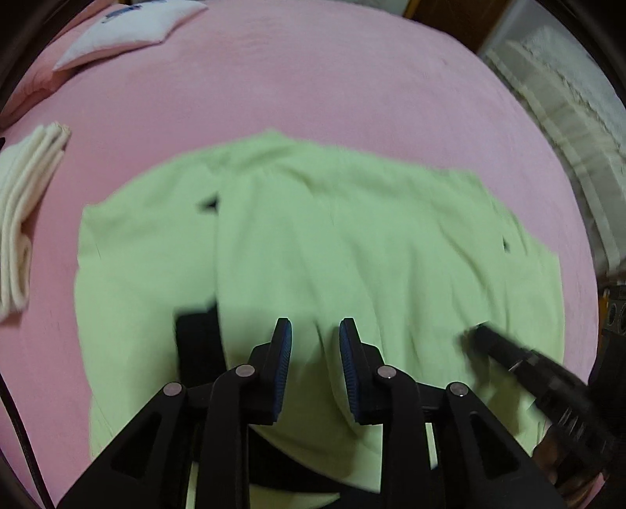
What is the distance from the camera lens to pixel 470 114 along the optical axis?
361mm

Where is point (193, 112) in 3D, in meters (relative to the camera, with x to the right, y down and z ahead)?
(-0.157, -0.207, 0.250)

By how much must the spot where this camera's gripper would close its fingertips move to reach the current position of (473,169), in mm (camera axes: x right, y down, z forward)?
(247, -184, 159)

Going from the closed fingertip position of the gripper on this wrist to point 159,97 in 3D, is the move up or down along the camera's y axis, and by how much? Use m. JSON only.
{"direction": "up", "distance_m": 0.301}

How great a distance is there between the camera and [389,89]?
326mm

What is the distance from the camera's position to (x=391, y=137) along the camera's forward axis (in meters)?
0.278

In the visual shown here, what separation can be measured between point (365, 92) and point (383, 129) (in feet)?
0.317

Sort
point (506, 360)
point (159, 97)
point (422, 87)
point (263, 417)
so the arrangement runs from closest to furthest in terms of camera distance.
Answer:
point (263, 417), point (506, 360), point (159, 97), point (422, 87)

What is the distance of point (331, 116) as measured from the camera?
0.275 meters

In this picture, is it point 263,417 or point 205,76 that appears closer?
point 263,417

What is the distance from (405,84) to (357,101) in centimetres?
16.3

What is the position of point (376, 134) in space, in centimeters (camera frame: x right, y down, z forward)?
(8.4, -17.2, 27.5)

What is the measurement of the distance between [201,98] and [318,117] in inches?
6.86

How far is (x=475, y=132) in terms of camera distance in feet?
1.097

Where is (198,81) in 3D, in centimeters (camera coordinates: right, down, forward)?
(-18.3, -30.0, 27.7)

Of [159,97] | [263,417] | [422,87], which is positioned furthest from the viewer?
[422,87]

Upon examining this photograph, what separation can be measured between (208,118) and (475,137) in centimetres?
44.4

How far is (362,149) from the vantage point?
0.856ft

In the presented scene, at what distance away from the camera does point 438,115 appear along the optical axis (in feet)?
1.064

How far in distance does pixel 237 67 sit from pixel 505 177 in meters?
0.509

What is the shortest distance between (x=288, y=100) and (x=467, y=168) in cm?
27.6

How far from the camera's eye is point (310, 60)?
33.0 cm

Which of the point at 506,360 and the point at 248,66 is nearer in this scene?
the point at 506,360

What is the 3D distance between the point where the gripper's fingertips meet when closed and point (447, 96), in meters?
0.546

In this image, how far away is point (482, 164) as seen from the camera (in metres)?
0.302

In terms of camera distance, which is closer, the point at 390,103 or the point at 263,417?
the point at 263,417

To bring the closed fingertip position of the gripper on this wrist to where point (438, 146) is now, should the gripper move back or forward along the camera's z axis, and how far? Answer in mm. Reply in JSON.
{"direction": "forward", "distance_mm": 160}
